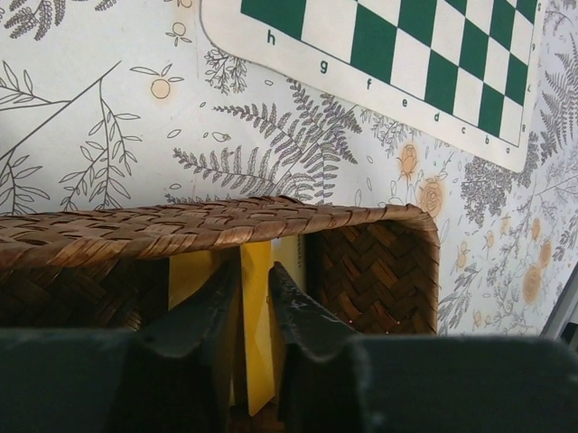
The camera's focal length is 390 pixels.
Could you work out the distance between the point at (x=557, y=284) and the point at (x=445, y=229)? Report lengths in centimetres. Around 24.2 cm.
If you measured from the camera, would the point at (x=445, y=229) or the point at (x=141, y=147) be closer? The point at (x=141, y=147).
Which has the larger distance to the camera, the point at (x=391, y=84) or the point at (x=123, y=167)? The point at (x=391, y=84).
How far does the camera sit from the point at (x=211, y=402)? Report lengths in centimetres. Around 7.0 cm.
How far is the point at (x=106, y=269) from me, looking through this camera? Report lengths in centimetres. Around 14.7 cm.
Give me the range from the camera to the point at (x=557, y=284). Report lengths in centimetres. Around 45.1 cm.
